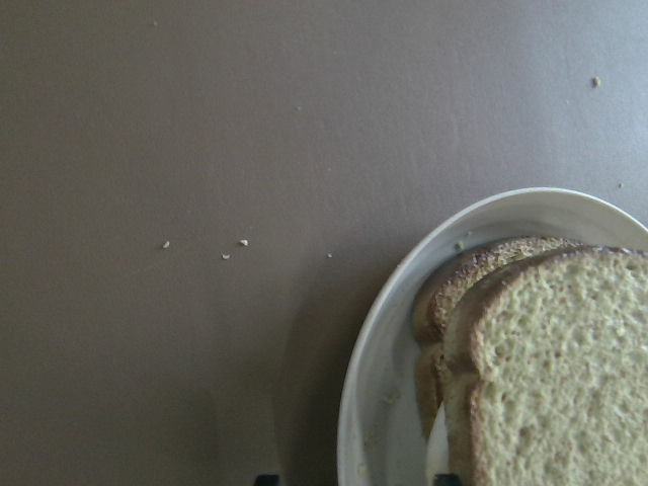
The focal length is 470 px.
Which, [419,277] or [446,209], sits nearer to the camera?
[419,277]

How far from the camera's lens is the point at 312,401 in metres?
0.185

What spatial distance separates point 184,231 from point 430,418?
4.67 inches

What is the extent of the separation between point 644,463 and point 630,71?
0.697 ft

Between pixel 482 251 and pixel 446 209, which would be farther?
pixel 446 209

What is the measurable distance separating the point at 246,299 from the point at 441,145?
0.373ft

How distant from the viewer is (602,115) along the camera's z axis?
0.834ft

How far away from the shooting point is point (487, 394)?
148 millimetres

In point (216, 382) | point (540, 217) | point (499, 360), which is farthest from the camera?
point (540, 217)

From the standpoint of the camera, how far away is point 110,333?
0.164 meters

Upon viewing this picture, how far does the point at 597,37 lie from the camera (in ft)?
0.849

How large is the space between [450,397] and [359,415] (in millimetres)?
39

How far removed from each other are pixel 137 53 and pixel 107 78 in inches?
0.59

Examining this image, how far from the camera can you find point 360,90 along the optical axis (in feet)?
0.677

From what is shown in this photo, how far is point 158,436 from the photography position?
16.6cm

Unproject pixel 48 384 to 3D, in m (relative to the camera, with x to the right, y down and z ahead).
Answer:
(-0.092, 0.046, 0.157)

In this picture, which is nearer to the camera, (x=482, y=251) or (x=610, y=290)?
(x=610, y=290)

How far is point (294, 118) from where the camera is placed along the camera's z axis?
195 mm

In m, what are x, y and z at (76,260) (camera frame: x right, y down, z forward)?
(-0.086, 0.005, 0.163)

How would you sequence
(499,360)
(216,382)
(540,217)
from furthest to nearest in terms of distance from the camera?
(540,217) > (216,382) > (499,360)

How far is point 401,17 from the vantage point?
0.217 m

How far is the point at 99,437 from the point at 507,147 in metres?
0.213

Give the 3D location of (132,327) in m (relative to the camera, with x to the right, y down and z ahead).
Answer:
(-0.068, 0.029, 0.167)
